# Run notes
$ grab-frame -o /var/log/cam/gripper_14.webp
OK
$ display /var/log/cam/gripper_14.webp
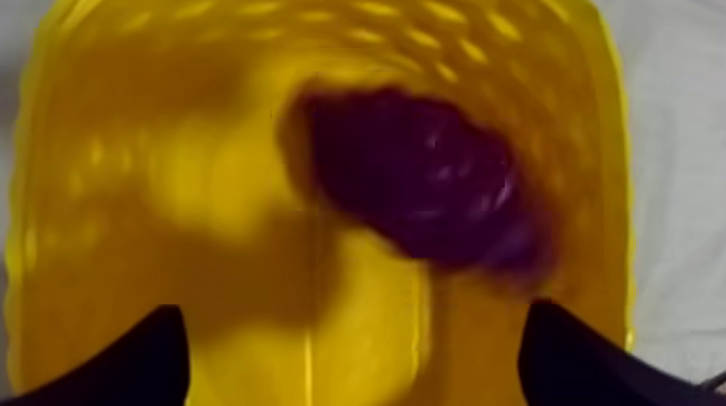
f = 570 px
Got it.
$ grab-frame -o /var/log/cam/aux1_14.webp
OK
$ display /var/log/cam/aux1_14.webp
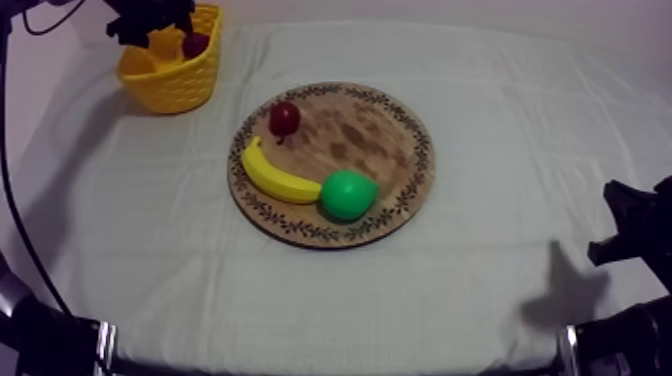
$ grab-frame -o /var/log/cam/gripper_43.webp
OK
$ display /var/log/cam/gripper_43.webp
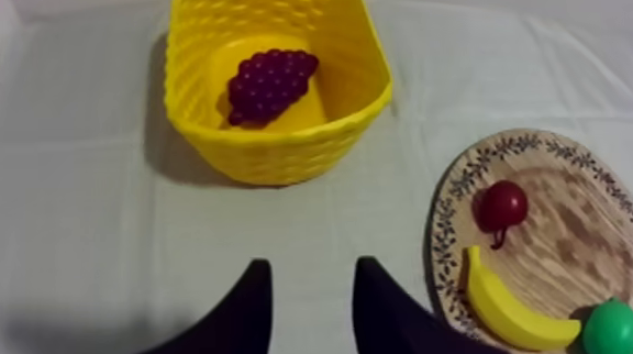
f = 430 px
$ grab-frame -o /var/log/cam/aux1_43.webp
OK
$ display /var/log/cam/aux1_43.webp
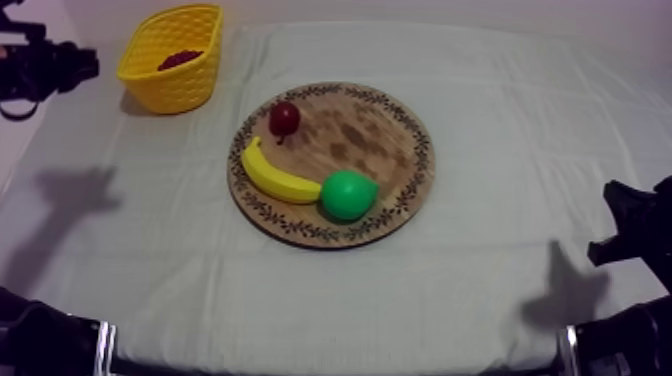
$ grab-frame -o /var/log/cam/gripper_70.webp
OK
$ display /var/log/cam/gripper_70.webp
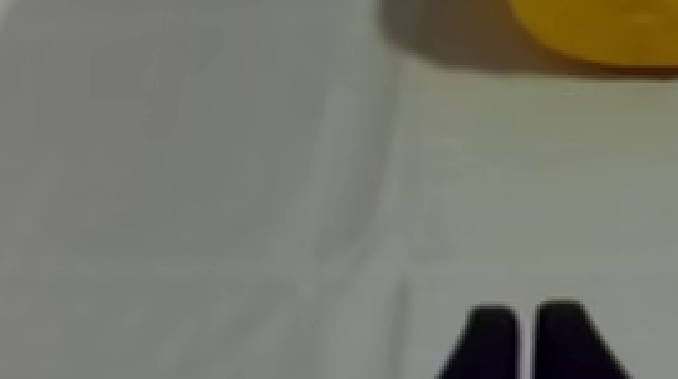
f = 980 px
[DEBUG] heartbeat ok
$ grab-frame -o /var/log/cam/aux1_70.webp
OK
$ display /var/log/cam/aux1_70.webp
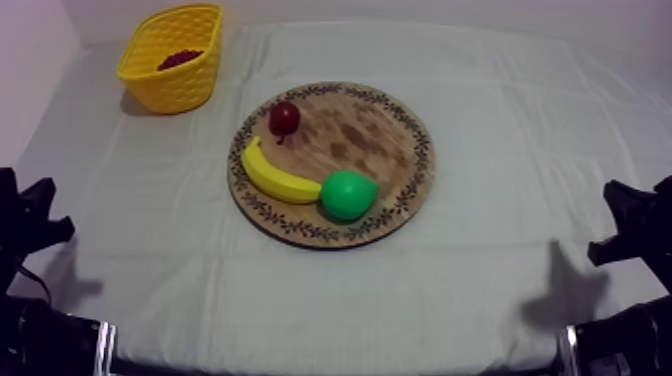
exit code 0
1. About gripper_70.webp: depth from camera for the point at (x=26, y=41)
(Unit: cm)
54.5 cm
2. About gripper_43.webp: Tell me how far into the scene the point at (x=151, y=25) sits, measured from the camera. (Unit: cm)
51.4 cm
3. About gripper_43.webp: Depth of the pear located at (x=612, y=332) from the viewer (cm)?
32.3 cm
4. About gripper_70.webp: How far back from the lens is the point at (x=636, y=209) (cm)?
37.2 cm
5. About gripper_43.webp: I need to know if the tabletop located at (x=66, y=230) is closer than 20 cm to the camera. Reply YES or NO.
NO
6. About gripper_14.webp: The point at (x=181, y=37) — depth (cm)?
21.1 cm
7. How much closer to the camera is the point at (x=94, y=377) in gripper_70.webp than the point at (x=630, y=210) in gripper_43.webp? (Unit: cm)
7.7 cm
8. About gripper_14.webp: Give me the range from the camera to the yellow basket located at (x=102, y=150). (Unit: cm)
19.6 cm
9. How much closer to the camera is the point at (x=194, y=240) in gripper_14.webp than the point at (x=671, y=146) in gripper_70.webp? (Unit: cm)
14.1 cm
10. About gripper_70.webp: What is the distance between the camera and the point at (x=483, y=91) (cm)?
43.9 cm
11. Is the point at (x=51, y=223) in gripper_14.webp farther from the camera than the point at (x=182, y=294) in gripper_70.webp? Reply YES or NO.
NO
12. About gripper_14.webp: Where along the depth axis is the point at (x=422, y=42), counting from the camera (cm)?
23.9 cm
